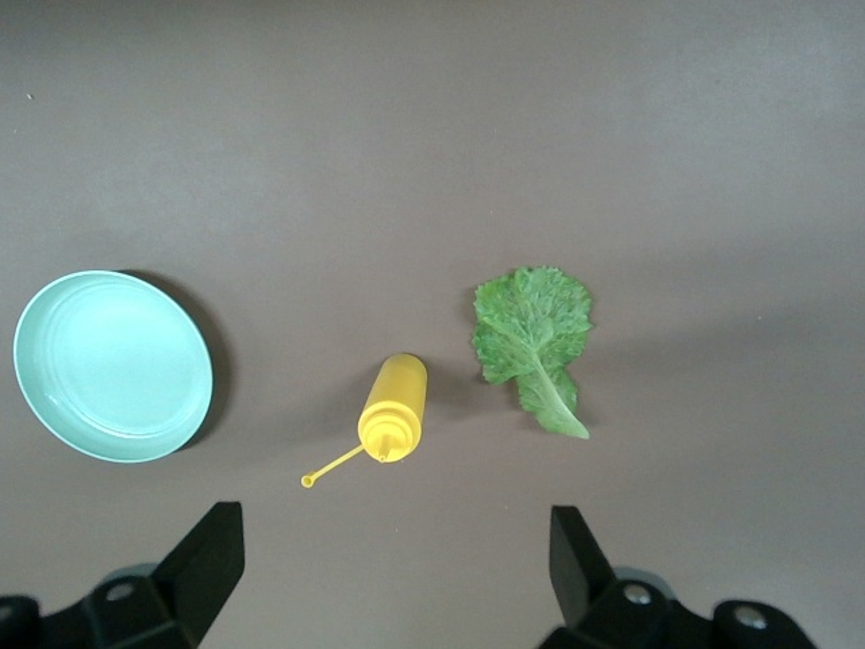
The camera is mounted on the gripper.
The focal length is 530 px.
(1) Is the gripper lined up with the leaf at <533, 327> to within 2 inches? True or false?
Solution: False
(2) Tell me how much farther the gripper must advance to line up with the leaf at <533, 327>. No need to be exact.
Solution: Approximately 13 inches
